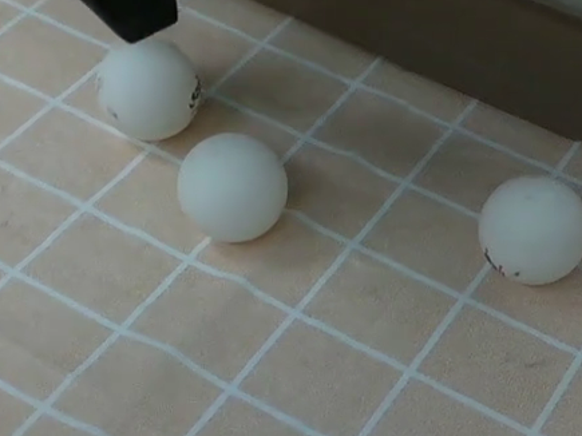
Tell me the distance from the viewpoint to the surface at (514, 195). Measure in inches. 17 inches
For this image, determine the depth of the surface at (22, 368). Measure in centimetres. 42 centimetres
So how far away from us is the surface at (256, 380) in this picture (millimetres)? 414 millimetres
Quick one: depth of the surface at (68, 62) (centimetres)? 53 centimetres
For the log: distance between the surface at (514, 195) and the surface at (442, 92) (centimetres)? 10 centimetres
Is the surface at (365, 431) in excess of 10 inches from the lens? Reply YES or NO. YES
